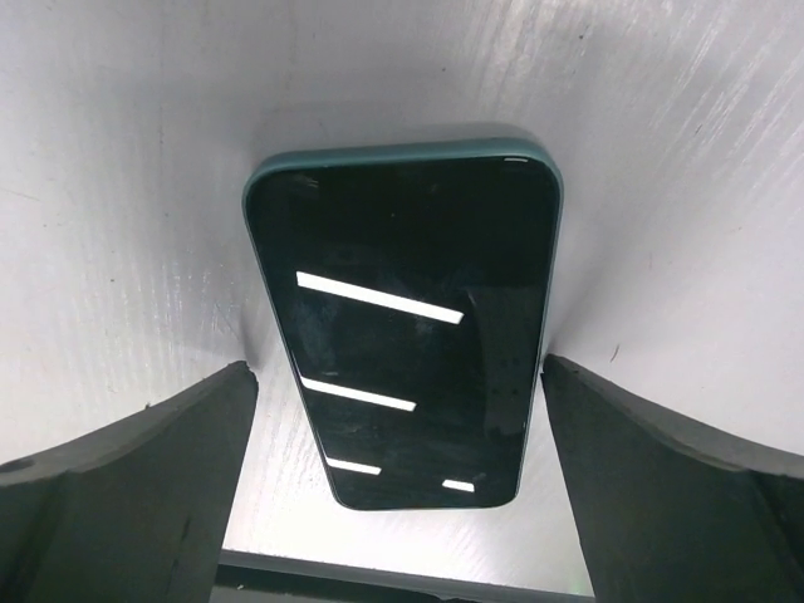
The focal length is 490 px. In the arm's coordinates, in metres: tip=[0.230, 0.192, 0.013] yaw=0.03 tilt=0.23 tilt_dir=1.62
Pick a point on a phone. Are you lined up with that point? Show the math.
Phone: pixel (406, 254)
Going straight down, the gripper lands at: (399, 366)
Error right in the image ≈ 0.002 m
Error up in the image ≈ 0.044 m
Image right, in the arm's axes = (cos(yaw), sin(yaw)) = (cos(0.03), sin(0.03)) = (1.000, 0.030)
Image up, in the arm's axes = (-sin(yaw), cos(yaw)) = (-0.030, 1.000)
Move = error right · image right + error up · image up = 0.002 · (1.000, 0.030) + 0.044 · (-0.030, 1.000) = (0.001, 0.044) m
New position = tip + move = (0.230, 0.192) + (0.001, 0.044) = (0.231, 0.236) m
Distance to move = √(0.001² + 0.044²) = 0.044 m
Lined up (within 0.02 m)? 0.044 ≥ 0.02, so no
